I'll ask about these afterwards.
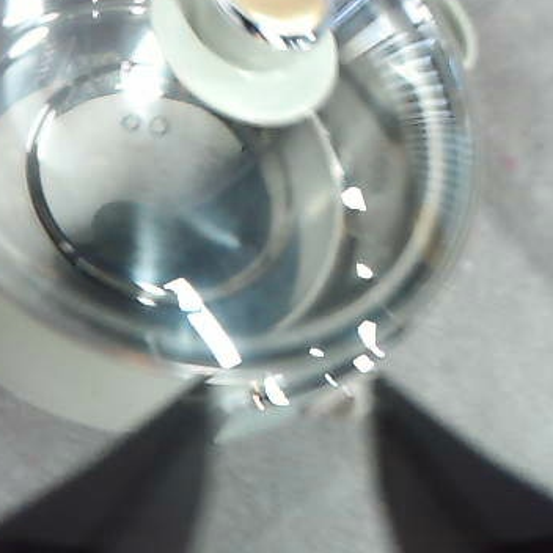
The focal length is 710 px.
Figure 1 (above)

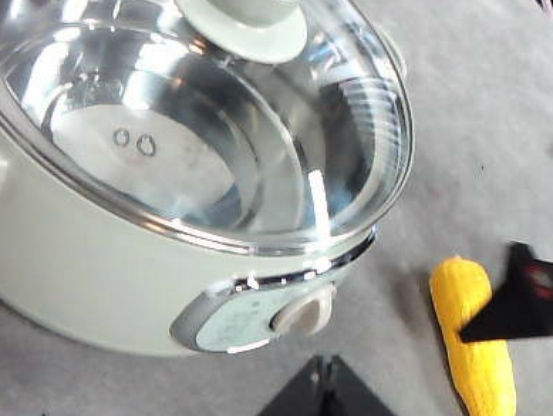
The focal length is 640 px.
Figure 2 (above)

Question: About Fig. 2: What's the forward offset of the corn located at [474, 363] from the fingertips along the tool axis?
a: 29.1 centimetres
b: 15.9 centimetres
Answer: a

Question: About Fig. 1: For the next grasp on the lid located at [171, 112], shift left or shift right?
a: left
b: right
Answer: a

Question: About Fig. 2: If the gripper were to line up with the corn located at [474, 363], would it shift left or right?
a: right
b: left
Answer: a

